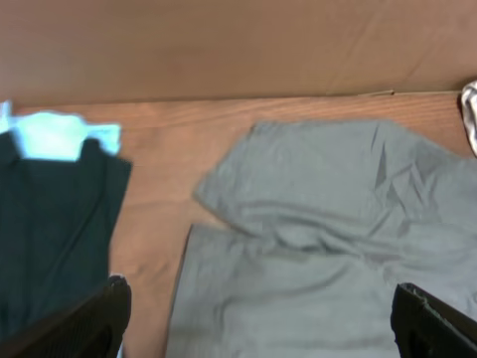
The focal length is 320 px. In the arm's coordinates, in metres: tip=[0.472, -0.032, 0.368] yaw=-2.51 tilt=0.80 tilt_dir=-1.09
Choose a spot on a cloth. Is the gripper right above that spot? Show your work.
Cloth: pixel (360, 212)
Where the gripper would land: (220, 291)
Error right in the image ≈ 0.212 m
Error up in the image ≈ 0.121 m
Image right, in the arm's axes = (cos(yaw), sin(yaw)) = (cos(-2.51), sin(-2.51)) = (-0.807, -0.590)
Image up, in the arm's axes = (-sin(yaw), cos(yaw)) = (0.590, -0.807)
Move = error right · image right + error up · image up = 0.212 · (-0.807, -0.590) + 0.121 · (0.590, -0.807) = (-0.100, -0.223) m
New position = tip + move = (0.472, -0.032) + (-0.100, -0.223) = (0.372, -0.255) m
Length of the move = √((-0.100)² + (-0.223)²) = 0.244 m
Lined up (within 0.02 m)? 0.244 ≥ 0.02, so no
